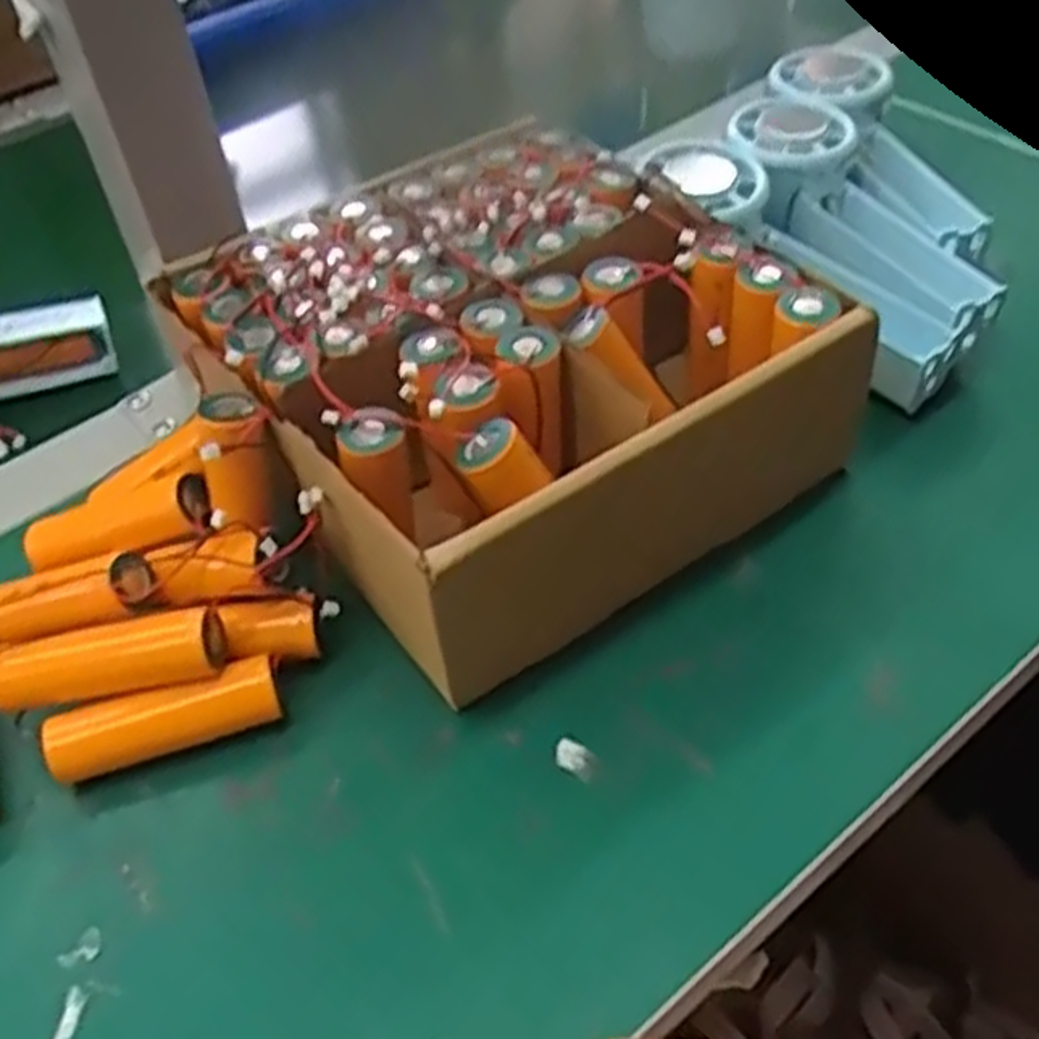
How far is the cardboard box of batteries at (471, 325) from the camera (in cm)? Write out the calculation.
Opposite edges: (370, 609), (859, 301)
Real size ≈ 21.7 cm
Size in the image = √((859 - 370)² + (609 - 301)²) = 578 px
Focal length ≈ 1080 px
Distance from the camera = focal length × real size / size in the image = 1080 × 21.7 / 578 = 40.5 cm
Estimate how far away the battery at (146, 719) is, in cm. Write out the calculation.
Opposite edges: (43, 758), (277, 689)
Real size ≈ 7.8 cm
Size in the image = √((277 - 43)² + (758 - 689)²) = 244 px
Distance from the camera = focal length × real size / size in the image = 1080 × 7.8 / 244 = 34.5 cm
